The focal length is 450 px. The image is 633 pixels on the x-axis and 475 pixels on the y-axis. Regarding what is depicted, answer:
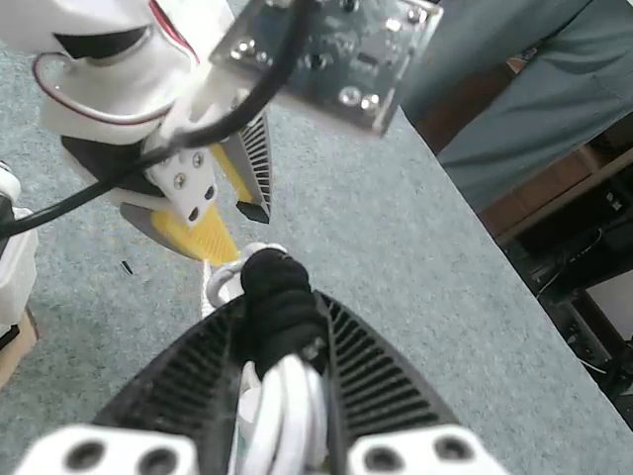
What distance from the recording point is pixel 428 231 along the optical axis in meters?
0.53

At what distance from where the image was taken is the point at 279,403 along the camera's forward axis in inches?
4.01

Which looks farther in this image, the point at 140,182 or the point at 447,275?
the point at 447,275

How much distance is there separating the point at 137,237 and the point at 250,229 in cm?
10.1

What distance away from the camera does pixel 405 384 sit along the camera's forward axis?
0.09 meters

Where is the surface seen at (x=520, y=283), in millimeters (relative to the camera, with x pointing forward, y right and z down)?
(545, 253, 61)

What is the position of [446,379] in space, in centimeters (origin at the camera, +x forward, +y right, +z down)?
(43.2, 12.9, 14.0)

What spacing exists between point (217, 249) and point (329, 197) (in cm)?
29.7

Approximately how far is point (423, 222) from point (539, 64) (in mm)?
742

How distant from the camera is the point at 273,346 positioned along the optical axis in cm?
10.9

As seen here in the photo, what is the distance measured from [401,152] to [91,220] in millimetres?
373

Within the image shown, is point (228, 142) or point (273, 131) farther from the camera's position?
point (273, 131)

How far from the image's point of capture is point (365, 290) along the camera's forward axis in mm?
445

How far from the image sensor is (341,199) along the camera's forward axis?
0.49 meters

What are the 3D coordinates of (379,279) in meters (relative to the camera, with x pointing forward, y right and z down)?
(0.460, 0.069, 0.048)

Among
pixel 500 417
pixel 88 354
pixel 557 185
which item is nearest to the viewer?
pixel 88 354

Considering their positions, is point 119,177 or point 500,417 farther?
point 500,417

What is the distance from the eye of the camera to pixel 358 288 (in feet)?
1.45

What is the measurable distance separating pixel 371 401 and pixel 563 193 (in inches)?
66.89

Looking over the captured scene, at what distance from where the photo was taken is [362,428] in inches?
3.23

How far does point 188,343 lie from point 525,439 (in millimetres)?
442

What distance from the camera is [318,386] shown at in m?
0.10

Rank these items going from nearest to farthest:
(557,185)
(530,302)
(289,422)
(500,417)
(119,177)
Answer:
(289,422) < (119,177) < (500,417) < (530,302) < (557,185)
